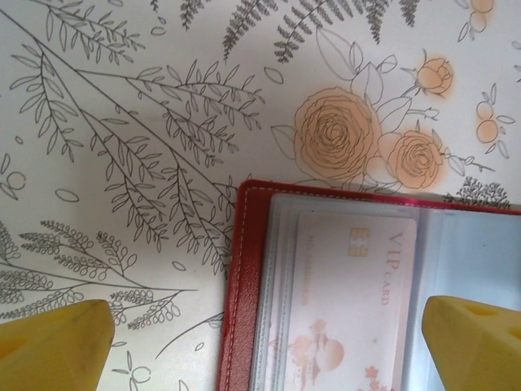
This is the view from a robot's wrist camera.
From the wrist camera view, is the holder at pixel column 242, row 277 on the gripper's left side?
Yep
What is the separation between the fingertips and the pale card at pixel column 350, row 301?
6.0 centimetres
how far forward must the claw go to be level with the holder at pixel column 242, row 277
3.2 centimetres
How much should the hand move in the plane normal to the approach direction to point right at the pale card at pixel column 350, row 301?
3.7 centimetres right, 3.1 centimetres down
